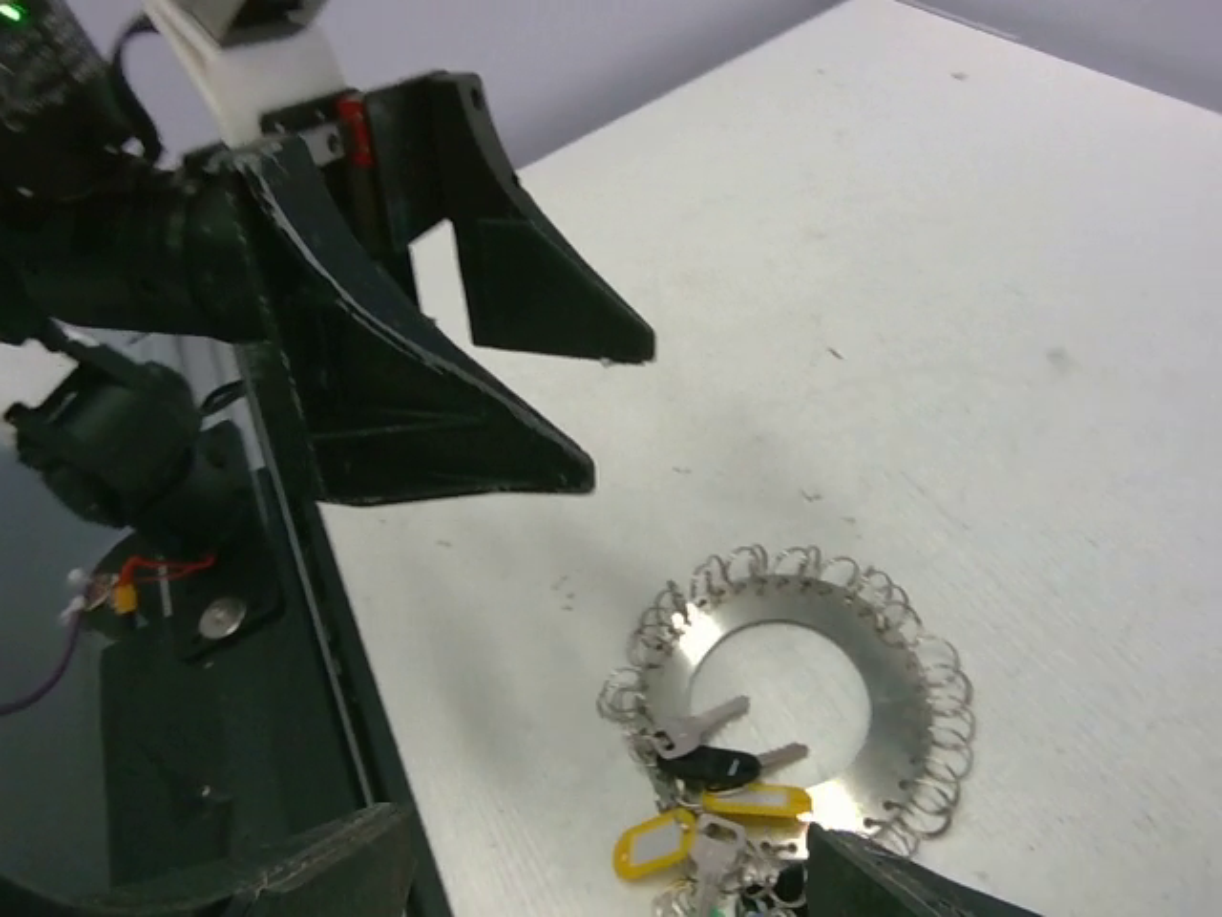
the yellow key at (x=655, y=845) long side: 3.8 centimetres
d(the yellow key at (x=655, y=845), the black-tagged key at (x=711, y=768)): 4.0 centimetres
